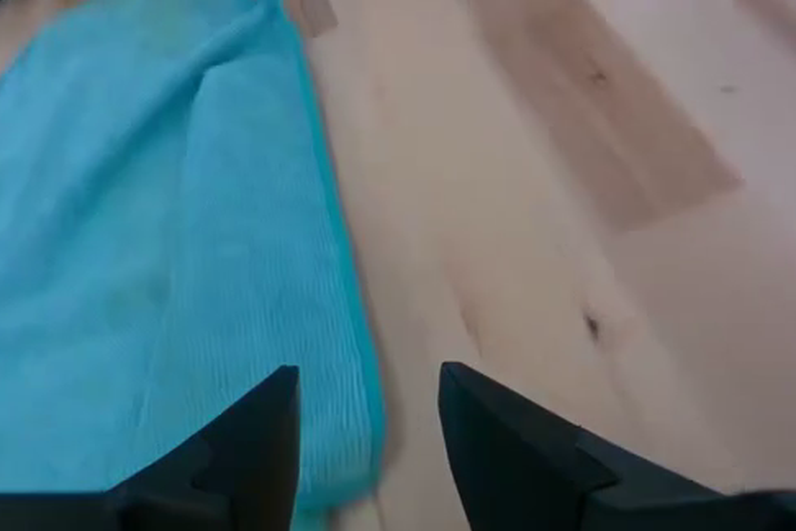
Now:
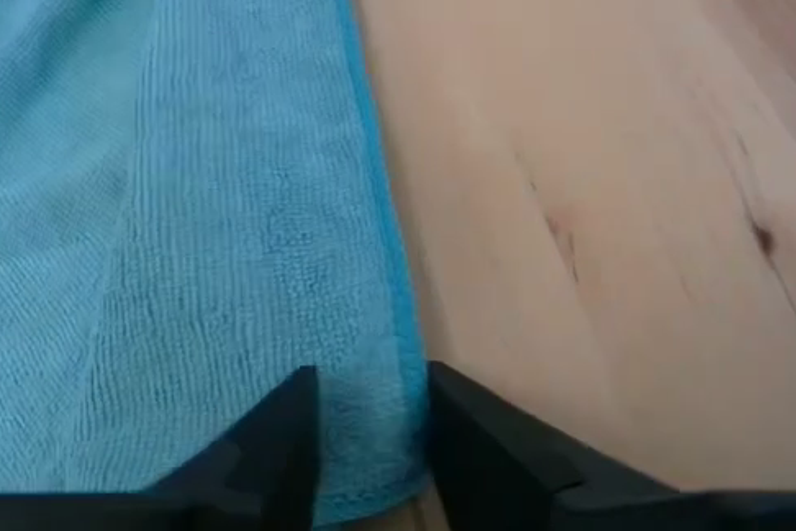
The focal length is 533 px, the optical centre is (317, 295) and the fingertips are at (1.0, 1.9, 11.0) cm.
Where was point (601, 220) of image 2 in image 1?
[496, 311]
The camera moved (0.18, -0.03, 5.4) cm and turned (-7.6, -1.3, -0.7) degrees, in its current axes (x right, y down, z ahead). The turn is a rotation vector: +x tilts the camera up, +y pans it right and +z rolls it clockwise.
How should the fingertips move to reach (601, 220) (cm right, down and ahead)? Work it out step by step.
Match in image 1: (496, 311)
Lens distortion: small
Corrected for the turn = (496, 311) rotated by (7.6, 1.3, 0.7) degrees = (511, 242)
Parallax in x = 511 − 601 = -90 px
Pixels from centre = 511 − 317 = 194 px
Depth = (focal length × move right − pixels from centre × move ahead) ÷ parallax = (533 × 0.18 − 194 × 5.4) ÷ (-90) = (95.94 − 1047.6) ÷ (-90) = -951.66 ÷ (-90) = 10.6 cm
Right of the camera = (x − centre x) × depth ÷ focal length = (601 − 317) × 10.6 ÷ 533 = 5.6 cm
Down from the camera = (y − centre y) × depth ÷ focal length = (220 − 295) × 10.6 ÷ 533 = -1.5 cm
Offset = (right, down, depth) − fingertips = (5.6, -1.5, 10.6) − (1.0, 1.9, 11.0) = (4.6, -3.4, -0.4) cm
Between the fingers? no
